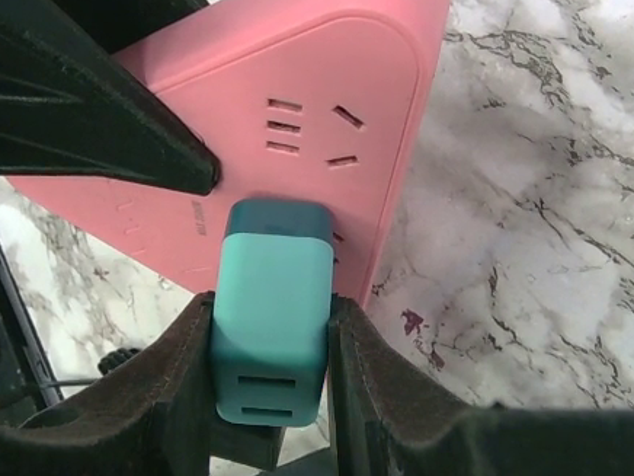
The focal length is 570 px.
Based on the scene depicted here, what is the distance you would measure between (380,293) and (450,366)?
0.039 metres

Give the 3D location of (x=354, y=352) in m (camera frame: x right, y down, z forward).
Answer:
(0.007, 0.021, 0.104)

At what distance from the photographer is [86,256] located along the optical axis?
0.342m

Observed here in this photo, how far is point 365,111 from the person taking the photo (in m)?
0.119

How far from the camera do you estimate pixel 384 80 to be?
112mm

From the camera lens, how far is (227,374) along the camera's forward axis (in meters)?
0.120

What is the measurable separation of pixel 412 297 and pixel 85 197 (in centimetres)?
12.3

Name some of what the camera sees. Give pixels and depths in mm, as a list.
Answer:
- socket (317, 57): 112 mm
- plug (272, 319): 122 mm

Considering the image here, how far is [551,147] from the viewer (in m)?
0.195

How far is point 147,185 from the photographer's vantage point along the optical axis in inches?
5.66

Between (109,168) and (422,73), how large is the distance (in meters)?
0.079

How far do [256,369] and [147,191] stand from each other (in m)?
0.064

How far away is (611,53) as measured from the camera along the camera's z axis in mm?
186

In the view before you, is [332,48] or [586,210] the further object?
[586,210]

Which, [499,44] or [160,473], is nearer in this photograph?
[160,473]

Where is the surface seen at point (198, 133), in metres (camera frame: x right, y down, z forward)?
(-0.028, -0.025, 0.135)

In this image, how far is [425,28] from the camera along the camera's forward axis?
10.6 cm

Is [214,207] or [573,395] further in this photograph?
[573,395]
